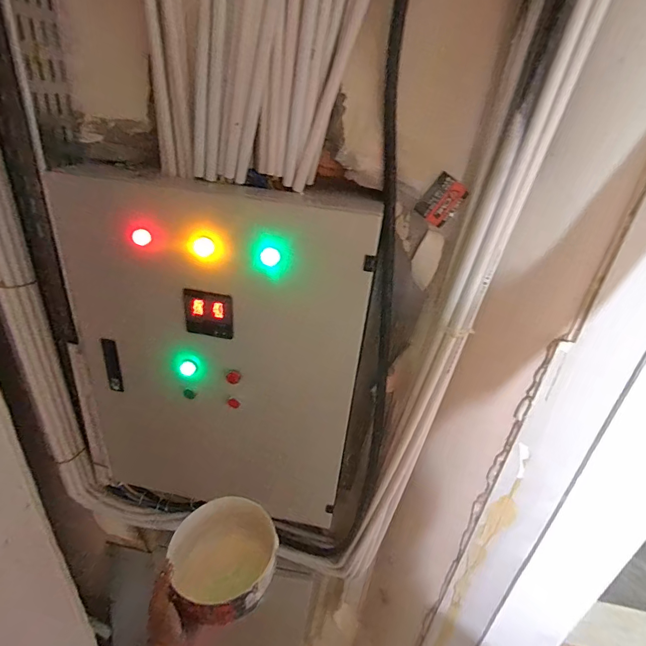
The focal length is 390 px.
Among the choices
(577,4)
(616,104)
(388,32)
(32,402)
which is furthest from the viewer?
(32,402)

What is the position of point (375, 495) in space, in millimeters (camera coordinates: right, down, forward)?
(124, 404, 902)

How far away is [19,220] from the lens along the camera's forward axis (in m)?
0.802

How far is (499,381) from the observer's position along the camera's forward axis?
2.493ft

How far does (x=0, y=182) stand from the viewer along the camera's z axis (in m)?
0.746

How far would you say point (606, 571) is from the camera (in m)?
0.869

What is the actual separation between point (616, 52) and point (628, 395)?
53.6cm

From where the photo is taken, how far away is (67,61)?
2.200 ft

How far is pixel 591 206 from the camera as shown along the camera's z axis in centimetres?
56.1

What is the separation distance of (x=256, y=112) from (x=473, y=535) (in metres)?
0.968

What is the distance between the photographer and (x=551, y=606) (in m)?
0.983

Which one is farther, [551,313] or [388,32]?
[551,313]

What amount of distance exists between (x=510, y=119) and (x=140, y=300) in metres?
0.825

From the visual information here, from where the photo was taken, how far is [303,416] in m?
0.960

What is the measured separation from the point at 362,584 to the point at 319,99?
137.1cm

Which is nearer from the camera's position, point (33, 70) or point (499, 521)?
point (33, 70)

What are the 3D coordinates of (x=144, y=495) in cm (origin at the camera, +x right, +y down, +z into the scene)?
(-50.8, 49.1, 109.7)

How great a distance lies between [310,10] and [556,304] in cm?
58.2

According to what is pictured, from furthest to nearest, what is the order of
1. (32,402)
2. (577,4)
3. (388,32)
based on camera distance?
(32,402) > (388,32) > (577,4)

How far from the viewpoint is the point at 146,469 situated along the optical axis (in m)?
1.084

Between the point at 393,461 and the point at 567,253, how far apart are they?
0.530m

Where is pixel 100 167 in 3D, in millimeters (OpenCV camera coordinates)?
(-427, -299, 738)

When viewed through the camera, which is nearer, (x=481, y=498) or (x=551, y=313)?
(x=551, y=313)
